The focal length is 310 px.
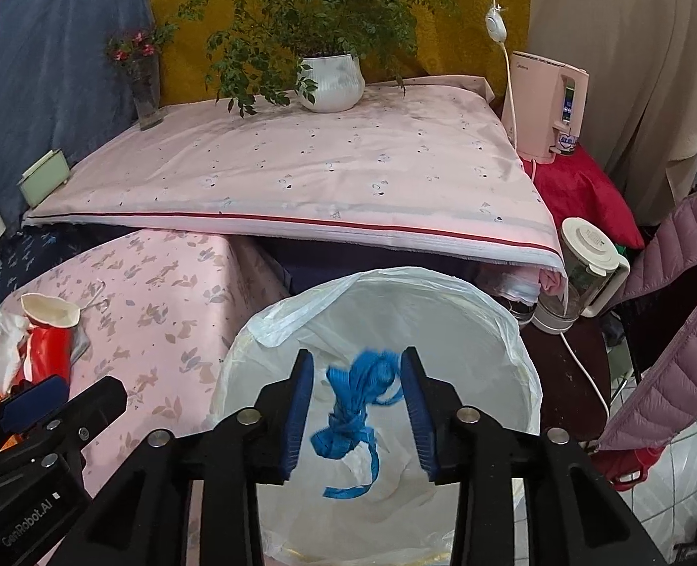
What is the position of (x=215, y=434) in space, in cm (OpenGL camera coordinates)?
(-3.5, -4.0, -6.8)

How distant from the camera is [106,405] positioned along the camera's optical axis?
93 mm

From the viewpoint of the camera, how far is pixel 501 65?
0.564 m

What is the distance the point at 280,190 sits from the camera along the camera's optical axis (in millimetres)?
373

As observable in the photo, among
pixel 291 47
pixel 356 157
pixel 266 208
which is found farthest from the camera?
pixel 291 47

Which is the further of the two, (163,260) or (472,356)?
(163,260)

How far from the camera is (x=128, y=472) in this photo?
49 millimetres

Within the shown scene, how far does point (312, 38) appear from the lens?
549 millimetres

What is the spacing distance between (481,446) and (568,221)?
576mm

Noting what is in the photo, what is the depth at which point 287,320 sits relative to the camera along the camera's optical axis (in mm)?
262

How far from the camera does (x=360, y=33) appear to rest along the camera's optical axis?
0.420m

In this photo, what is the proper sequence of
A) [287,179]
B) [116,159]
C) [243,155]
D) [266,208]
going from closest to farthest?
[266,208] < [287,179] < [243,155] < [116,159]

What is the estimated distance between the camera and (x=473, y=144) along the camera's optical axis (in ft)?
1.550

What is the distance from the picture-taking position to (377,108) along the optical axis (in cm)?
61.6

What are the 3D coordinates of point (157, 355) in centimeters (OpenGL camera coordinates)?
(-19.0, -7.2, -25.5)

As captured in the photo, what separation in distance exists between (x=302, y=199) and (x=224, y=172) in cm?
18.0

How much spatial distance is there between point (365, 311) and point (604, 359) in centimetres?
58.2

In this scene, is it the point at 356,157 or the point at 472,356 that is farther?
the point at 356,157

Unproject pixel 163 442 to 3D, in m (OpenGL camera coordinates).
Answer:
(-0.049, -0.041, -0.061)

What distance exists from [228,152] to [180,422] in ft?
1.529

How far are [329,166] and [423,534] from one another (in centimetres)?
43.2

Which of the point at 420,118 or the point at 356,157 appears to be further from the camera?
the point at 420,118

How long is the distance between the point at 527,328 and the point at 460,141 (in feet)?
1.287
